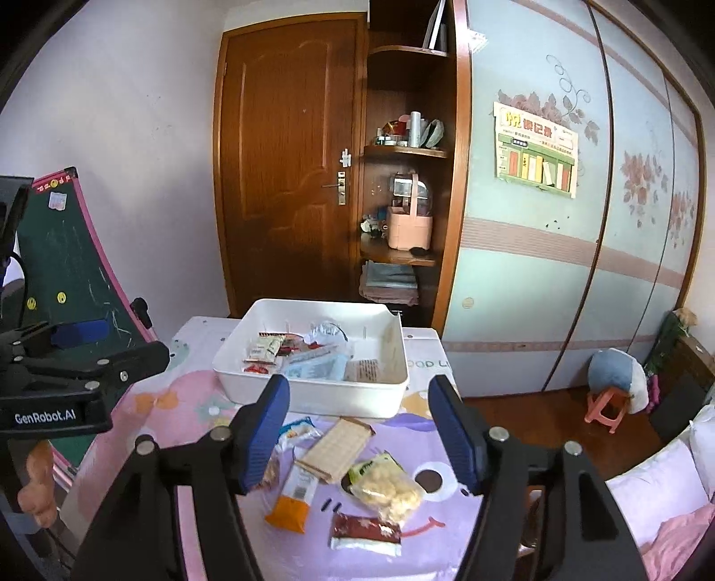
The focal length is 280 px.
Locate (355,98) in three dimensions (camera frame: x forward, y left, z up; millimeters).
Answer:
(1165, 15, 1141)

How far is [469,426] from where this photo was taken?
77 mm

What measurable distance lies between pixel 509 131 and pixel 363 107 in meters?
0.834

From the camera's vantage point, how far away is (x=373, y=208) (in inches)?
58.17

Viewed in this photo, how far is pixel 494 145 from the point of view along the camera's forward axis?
0.742 meters

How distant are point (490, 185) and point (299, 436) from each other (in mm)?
947

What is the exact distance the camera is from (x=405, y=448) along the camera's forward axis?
0.370m

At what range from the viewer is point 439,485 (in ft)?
1.015

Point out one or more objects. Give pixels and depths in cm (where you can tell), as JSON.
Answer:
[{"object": "red packet", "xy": [364, 534], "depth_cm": 23.9}, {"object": "white bin", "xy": [308, 395], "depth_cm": 39.5}, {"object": "blue packet", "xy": [296, 429], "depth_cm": 36.8}, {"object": "pink stool", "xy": [599, 403]}, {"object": "wooden door", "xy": [285, 169], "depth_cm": 139.6}, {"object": "wafer pack", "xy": [335, 449], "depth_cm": 33.8}]

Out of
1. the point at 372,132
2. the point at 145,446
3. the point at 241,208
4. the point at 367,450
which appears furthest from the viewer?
the point at 241,208

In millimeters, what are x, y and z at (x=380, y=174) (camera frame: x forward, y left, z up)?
(1380, -125, 737)

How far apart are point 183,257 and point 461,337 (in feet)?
4.719

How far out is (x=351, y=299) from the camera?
1.765 m

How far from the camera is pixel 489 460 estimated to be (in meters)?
0.066

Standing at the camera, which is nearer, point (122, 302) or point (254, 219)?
point (122, 302)

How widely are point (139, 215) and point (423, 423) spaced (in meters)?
1.266

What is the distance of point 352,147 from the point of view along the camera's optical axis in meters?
1.315

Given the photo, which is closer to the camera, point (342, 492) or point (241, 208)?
point (342, 492)
